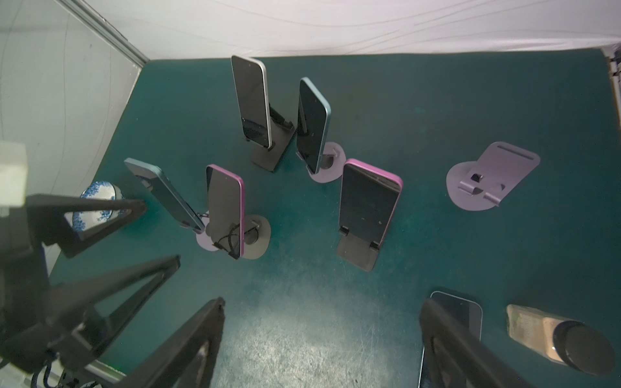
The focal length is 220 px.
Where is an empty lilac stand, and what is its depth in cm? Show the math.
Position in the image: (494, 175)
Opposite edges: (481, 154), (505, 196)
Size in pixels = √((505 − 481)² + (196 − 154)²) = 48 px
Real size ≈ 7.3 cm
Distance = focal length × real size ÷ size in pixels = 220 × 7.3 ÷ 48 = 33.5 cm
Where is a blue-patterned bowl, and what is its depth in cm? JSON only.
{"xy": [99, 190], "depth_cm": 52.2}
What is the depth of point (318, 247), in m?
0.410
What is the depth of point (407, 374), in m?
0.326
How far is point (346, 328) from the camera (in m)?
0.361
